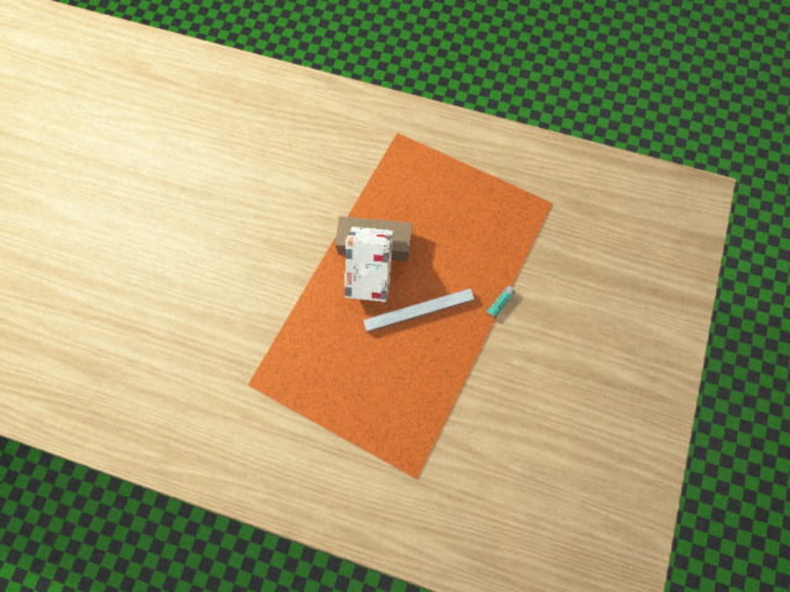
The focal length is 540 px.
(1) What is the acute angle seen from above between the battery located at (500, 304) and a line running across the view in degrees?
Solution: Approximately 50°.
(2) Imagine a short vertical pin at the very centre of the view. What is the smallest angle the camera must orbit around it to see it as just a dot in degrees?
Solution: Approximately 16°.
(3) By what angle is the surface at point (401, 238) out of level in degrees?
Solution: Approximately 0°.
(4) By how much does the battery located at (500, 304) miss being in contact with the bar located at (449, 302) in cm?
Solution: Approximately 2.4 centimeters.
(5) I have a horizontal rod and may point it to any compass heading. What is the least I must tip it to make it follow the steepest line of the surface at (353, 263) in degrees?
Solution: Approximately 44°.
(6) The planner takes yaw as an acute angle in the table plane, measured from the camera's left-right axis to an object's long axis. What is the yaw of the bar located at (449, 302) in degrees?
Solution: Approximately 17°.
